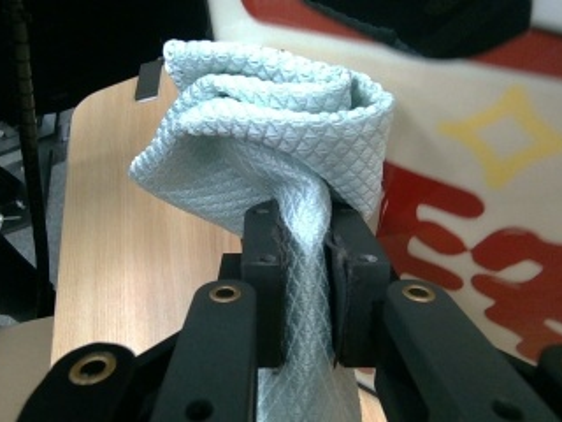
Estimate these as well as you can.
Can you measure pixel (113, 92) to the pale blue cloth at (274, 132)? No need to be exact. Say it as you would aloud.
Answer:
three hundred eight millimetres
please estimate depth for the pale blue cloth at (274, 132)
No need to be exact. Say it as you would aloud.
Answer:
seventy-nine millimetres
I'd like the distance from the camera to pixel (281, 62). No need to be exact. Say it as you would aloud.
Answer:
eighty-five millimetres
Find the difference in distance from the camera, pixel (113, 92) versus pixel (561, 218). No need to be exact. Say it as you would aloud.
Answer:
two hundred fifty-eight millimetres
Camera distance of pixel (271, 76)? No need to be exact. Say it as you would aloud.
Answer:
eighty-six millimetres
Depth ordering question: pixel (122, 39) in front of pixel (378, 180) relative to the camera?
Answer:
no
